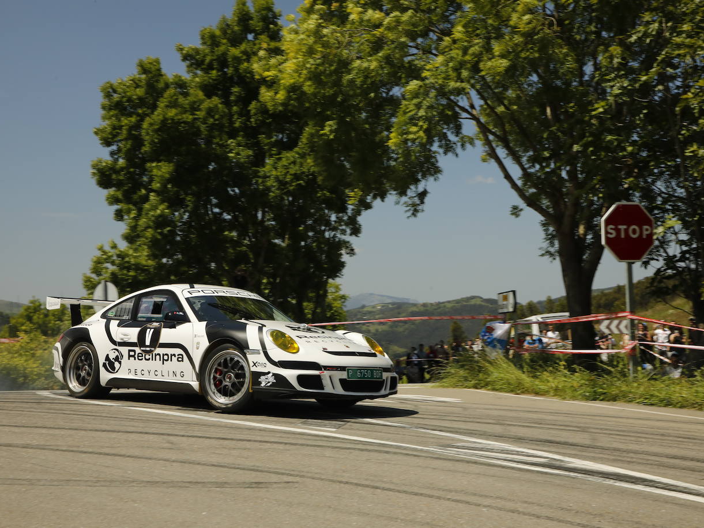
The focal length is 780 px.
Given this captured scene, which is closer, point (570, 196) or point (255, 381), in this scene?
point (255, 381)

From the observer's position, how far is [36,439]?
246 inches

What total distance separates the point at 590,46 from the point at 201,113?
46.4ft

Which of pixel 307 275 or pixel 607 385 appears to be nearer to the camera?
pixel 607 385

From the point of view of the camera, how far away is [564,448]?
639cm

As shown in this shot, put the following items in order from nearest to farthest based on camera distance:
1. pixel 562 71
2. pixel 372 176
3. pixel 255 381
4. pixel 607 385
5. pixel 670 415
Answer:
pixel 255 381 < pixel 670 415 < pixel 607 385 < pixel 562 71 < pixel 372 176

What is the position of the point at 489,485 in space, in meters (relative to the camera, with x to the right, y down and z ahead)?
(0.86, 1.38, 4.88)

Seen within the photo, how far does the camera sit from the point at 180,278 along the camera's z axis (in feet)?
87.2

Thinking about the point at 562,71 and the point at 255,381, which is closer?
the point at 255,381

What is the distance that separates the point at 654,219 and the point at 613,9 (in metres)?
3.89

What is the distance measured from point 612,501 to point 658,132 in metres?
11.2

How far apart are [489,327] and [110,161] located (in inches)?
723

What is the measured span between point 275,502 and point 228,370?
3798 millimetres

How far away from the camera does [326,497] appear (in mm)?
4482

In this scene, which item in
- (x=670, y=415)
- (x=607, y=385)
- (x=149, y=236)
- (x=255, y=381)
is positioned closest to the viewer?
(x=255, y=381)

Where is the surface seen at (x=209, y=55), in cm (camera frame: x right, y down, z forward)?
(-499, -727, 2712)

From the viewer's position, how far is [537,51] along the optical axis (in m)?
14.3

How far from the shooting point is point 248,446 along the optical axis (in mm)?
6043

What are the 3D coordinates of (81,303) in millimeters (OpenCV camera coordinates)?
(-3620, 529, 10374)

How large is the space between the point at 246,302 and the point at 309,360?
1777 mm

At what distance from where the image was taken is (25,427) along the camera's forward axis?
6.92 metres

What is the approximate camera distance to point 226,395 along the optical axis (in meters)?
8.08

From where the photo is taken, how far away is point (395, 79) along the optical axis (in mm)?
16428
